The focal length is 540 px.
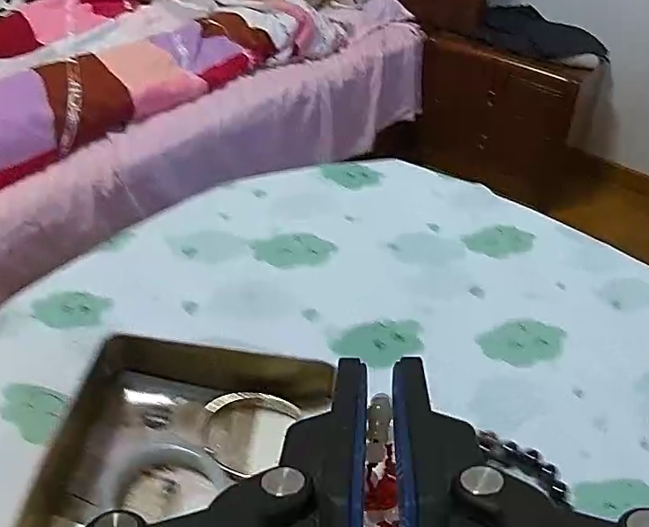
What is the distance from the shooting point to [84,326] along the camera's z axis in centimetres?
37.1

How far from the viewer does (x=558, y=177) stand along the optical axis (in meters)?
1.622

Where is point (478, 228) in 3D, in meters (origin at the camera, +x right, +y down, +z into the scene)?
(0.143, -0.032, 0.490)

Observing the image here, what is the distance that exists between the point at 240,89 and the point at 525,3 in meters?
1.180

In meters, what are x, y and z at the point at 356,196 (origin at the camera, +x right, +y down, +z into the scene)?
(0.031, -0.065, 0.522)

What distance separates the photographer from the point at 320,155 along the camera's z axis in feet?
4.516

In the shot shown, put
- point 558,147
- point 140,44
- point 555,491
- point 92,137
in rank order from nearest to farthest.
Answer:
point 555,491, point 92,137, point 140,44, point 558,147

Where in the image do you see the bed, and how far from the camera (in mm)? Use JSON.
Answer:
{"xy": [157, 191], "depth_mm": 993}

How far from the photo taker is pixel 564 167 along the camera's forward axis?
1667mm

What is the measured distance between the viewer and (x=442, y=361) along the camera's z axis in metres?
0.370

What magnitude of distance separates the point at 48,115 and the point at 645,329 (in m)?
0.941

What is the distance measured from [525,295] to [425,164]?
147.5 centimetres

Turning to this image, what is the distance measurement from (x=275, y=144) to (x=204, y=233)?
79.7 cm

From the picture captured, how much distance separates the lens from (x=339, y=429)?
9.5 centimetres

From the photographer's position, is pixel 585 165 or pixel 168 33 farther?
pixel 585 165

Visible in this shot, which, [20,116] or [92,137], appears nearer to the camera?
[20,116]

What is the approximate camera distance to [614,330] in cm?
38.5

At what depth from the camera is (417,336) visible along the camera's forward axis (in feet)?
1.278
